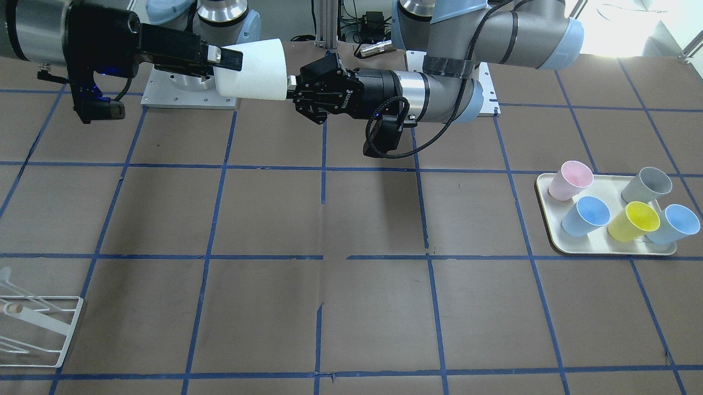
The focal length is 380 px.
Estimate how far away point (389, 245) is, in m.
0.87
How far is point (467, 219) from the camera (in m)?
0.91
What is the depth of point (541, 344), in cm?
77.7
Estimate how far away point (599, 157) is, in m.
1.03
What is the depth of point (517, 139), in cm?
104.1
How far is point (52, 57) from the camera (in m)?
0.41
